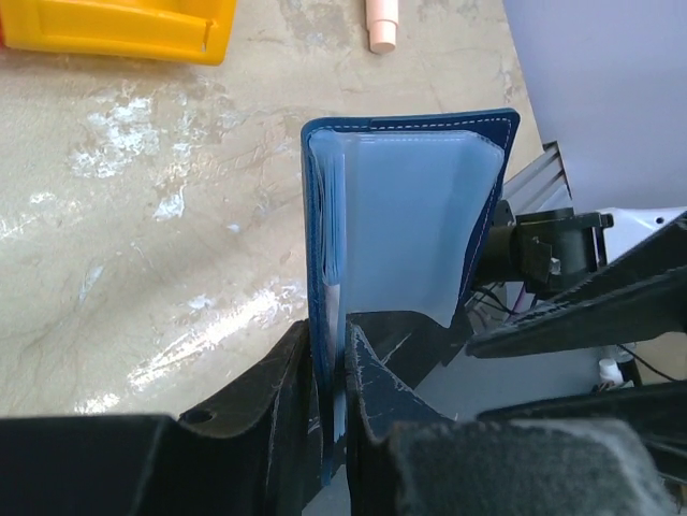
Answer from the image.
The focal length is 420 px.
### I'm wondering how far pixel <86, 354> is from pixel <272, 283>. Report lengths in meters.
Roughly 0.133 m.

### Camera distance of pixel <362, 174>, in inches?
Around 6.0 in.

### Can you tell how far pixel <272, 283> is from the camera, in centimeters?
33.3 cm from the camera.

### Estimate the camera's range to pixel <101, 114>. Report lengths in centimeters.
It's roughly 26.1 cm from the lens.

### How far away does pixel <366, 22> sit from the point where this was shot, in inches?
The camera is 16.2 in from pixel <366, 22>.

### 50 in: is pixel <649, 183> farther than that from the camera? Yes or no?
no

